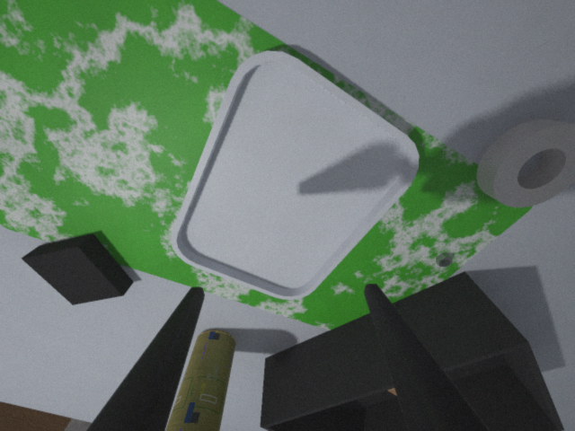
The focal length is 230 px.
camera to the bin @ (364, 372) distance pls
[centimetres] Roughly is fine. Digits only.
25
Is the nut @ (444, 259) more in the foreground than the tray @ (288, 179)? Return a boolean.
False
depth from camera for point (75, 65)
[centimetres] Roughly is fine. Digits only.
16
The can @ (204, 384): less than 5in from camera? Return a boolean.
False
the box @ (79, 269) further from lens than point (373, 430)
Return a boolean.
False
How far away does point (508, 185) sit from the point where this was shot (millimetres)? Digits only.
183
